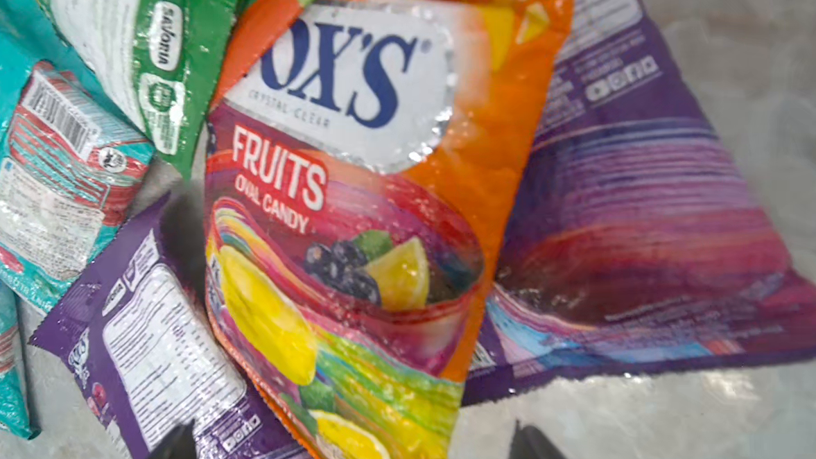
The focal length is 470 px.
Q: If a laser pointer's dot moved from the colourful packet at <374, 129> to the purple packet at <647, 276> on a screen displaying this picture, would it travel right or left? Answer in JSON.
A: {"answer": "right"}
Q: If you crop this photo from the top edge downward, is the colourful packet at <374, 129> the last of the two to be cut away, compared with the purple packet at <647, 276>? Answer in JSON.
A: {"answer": "no"}
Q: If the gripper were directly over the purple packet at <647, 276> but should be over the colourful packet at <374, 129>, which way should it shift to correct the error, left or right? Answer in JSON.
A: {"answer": "left"}
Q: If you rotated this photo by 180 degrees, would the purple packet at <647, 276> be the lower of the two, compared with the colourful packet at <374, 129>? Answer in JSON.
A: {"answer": "no"}
